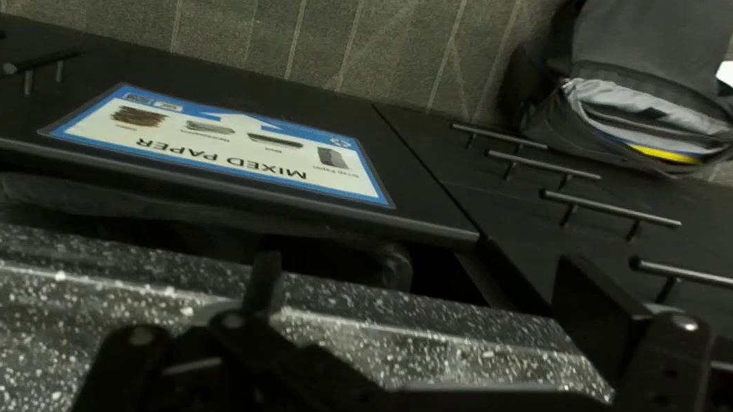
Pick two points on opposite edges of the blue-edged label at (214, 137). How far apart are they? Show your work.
True size ~ 28.4 cm
Endpoints: (82, 109), (374, 173)
Size in the image = sqrt((374 - 82)**2 + (173 - 109)**2) = 299 px
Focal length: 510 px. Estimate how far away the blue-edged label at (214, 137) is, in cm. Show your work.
Depth = focal length * true size / size in the image = 510 * 28.4 / 299 = 48.4 cm
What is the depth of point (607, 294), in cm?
13.0
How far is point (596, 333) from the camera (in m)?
0.135
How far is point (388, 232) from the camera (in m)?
0.419
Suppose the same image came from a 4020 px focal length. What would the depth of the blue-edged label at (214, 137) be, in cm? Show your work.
Depth = focal length * true size / size in the image = 4020 * 28.4 / 299 = 381.8 cm
